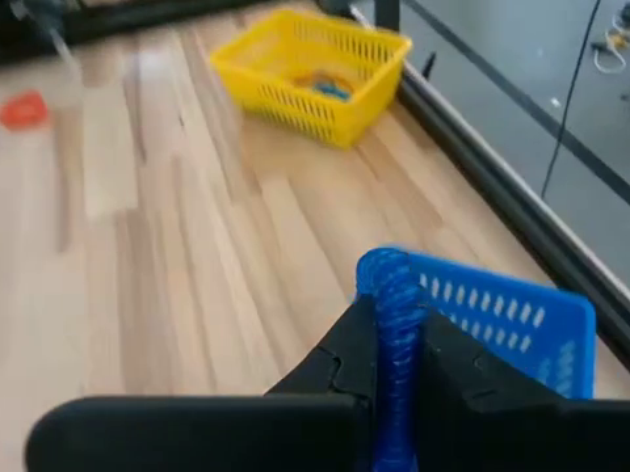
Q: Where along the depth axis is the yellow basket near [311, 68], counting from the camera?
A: Its depth is about 44.7 cm.
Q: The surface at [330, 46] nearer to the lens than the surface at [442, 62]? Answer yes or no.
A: Yes
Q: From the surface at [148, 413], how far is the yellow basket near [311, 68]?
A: Around 45.4 cm, point to point.
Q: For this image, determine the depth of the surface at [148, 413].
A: 3.5 cm.
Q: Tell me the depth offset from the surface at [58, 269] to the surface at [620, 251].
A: 88.8 cm, approximately.
